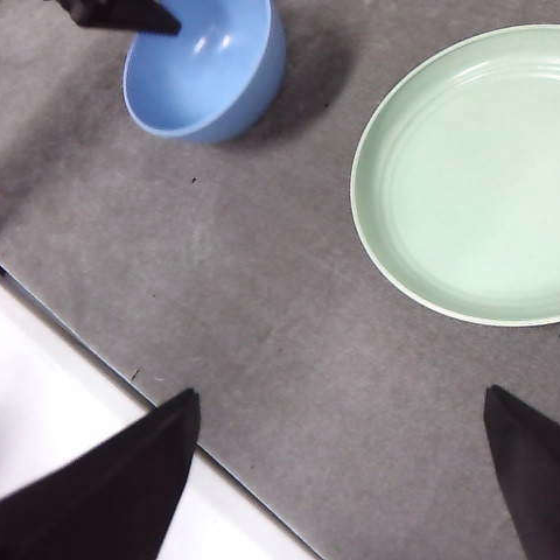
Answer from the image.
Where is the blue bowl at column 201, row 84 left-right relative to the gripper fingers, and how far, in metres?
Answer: 0.119 left
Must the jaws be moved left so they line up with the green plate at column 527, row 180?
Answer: No.
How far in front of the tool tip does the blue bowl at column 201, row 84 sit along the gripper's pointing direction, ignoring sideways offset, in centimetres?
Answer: 37.2
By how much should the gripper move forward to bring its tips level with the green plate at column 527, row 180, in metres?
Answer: 0.227
